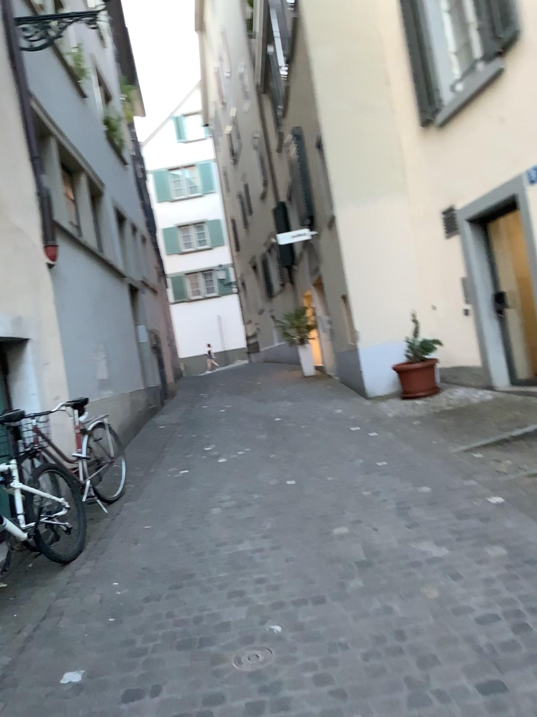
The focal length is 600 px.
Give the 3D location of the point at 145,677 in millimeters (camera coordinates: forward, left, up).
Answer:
(2400, 491, -1316)

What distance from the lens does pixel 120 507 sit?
4891 millimetres

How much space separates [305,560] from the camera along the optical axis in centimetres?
327

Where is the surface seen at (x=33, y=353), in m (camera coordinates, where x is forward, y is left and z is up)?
(4.72, 1.85, -0.02)

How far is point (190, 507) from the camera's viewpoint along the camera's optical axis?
15.1 feet

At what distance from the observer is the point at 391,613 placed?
2594 millimetres

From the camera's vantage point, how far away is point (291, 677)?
89.1 inches

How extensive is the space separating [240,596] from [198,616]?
0.24m

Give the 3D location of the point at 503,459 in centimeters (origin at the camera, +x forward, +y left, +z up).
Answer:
(448, -178, -82)

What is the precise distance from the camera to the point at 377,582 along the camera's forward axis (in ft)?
9.47

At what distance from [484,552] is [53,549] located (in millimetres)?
2576

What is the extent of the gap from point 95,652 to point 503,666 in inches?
66.9

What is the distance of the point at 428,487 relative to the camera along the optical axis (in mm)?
4121

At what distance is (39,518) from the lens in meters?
3.62

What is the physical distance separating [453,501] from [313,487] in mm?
1136

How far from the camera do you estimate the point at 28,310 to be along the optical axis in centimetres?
468
